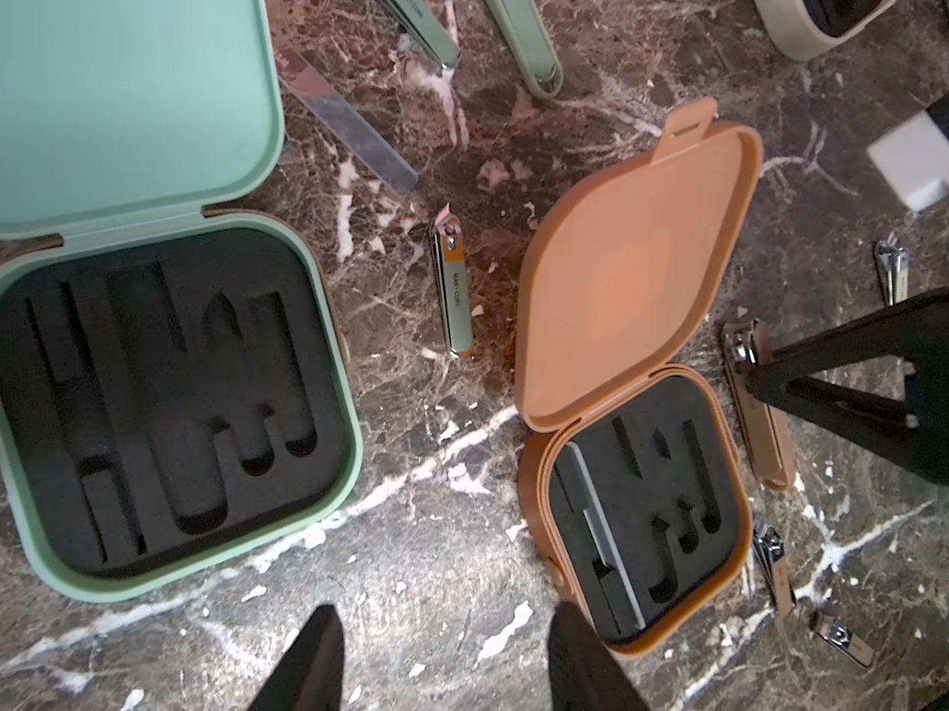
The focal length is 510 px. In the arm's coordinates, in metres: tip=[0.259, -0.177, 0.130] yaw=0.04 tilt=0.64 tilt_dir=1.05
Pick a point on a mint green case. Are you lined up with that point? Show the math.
Mint green case: pixel (35, 53)
Where the gripper would land if lowered vertically: (343, 508)
Gap right in the image ≈ -0.089 m
Gap up in the image ≈ 0.127 m
Image right, in the arm's axes = (cos(yaw), sin(yaw)) = (cos(0.04), sin(0.04)) = (0.999, 0.040)
Image up, in the arm's axes = (-sin(yaw), cos(yaw)) = (-0.040, 0.999)
Move = gap right × image right + gap up × image up = -0.089 × (0.999, 0.040) + 0.127 × (-0.040, 0.999) = (-0.094, 0.123) m
New position = tip + move = (0.259, -0.177) + (-0.094, 0.123) = (0.165, -0.054) m
Distance to move = √((-0.094)² + 0.123²) = 0.155 m
Lined up (within 0.02 m)? 0.155 ≥ 0.02, so no
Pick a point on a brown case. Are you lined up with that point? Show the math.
Brown case: pixel (628, 257)
Where the gripper would land if lowered vertically: (343, 508)
Gap right in the image ≈ 0.090 m
Gap up in the image ≈ 0.083 m
Image right, in the arm's axes = (cos(yaw), sin(yaw)) = (cos(0.04), sin(0.04)) = (0.999, 0.040)
Image up, in the arm's axes = (-sin(yaw), cos(yaw)) = (-0.040, 0.999)
Move = gap right × image right + gap up × image up = 0.090 × (0.999, 0.040) + 0.083 × (-0.040, 0.999) = (0.087, 0.087) m
New position = tip + move = (0.259, -0.177) + (0.087, 0.087) = (0.346, -0.090) m
Distance to move = √(0.087² + 0.087²) = 0.123 m
Lined up (within 0.02 m)? 0.123 ≥ 0.02, so no
